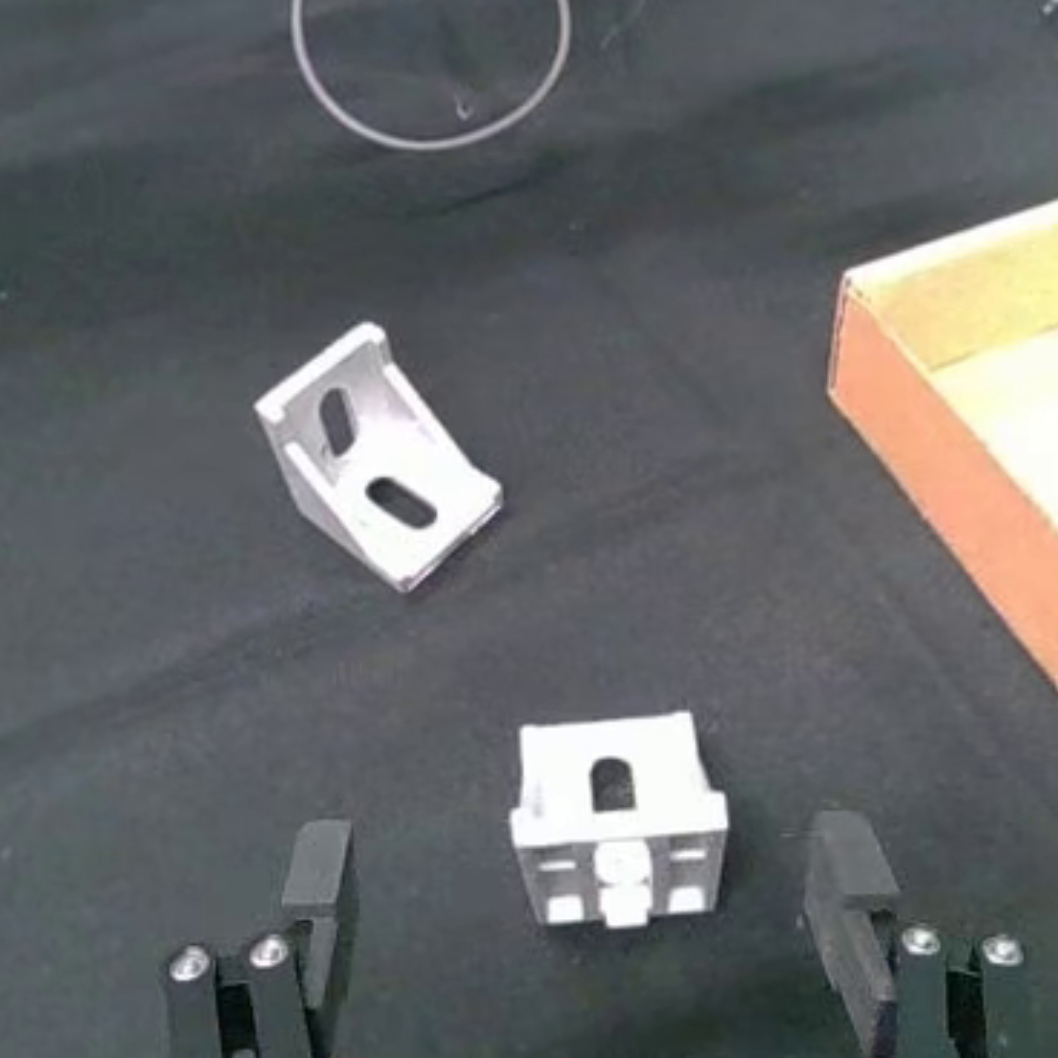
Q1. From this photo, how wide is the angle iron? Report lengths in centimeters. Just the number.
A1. 3.5

